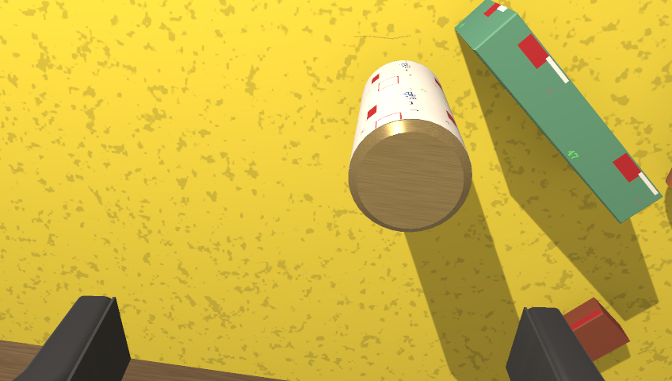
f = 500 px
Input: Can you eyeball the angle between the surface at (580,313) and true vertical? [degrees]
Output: 0
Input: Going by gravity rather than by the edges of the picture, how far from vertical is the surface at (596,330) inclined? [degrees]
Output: 90
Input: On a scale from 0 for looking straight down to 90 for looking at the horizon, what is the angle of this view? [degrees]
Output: 26
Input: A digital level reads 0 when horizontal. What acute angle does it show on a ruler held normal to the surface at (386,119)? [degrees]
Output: 0
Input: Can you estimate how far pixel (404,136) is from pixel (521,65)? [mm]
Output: 81
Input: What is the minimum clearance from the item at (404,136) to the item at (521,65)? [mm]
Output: 27
